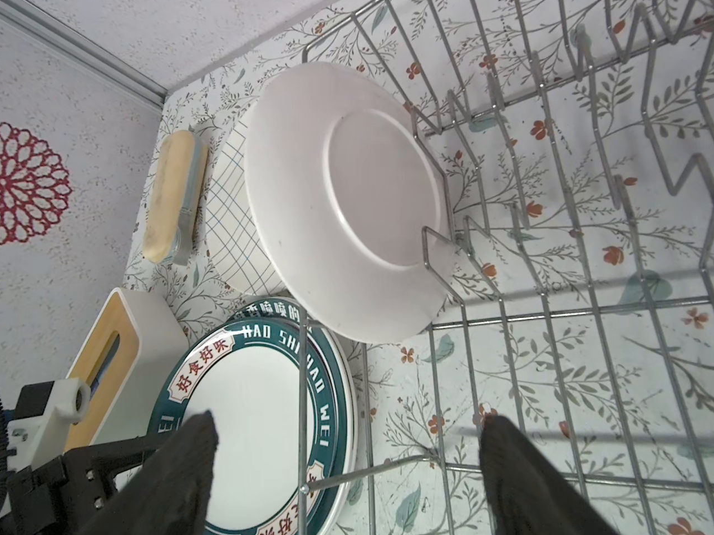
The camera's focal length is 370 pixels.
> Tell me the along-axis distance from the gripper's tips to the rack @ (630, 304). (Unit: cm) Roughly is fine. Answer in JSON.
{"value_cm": 12}
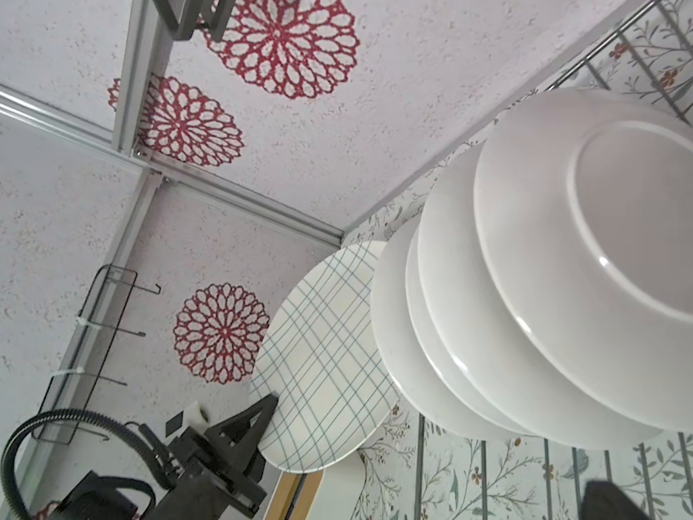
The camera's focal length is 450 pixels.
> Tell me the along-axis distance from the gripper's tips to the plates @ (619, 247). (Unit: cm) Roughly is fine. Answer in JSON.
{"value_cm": 13}
